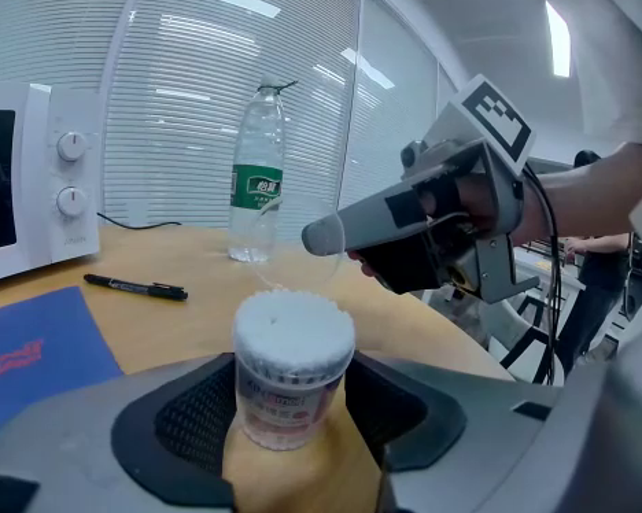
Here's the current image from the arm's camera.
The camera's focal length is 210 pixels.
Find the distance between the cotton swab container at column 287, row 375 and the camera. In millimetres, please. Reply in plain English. Measured from the camera, the cotton swab container at column 287, row 375 is 65 mm away.
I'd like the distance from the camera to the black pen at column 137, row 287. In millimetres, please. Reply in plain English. From the look of it, the black pen at column 137, row 287 is 178 mm from the camera.
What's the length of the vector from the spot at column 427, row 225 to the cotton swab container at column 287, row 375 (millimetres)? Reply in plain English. A string stretched from the spot at column 427, row 225 to the cotton swab container at column 287, row 375 would measure 115 mm.
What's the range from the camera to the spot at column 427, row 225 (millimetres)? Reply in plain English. Looking through the camera, the spot at column 427, row 225 is about 125 mm away.
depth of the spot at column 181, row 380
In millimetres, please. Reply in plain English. From the viewpoint of this photo, the spot at column 181, row 380 is 55 mm away.
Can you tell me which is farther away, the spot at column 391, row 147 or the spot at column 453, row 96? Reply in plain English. Comparing how far the spot at column 391, row 147 and the spot at column 453, row 96 are from the camera, the farther is the spot at column 453, row 96.
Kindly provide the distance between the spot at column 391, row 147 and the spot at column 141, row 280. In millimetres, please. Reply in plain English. The spot at column 391, row 147 and the spot at column 141, row 280 sit about 1502 mm from each other.
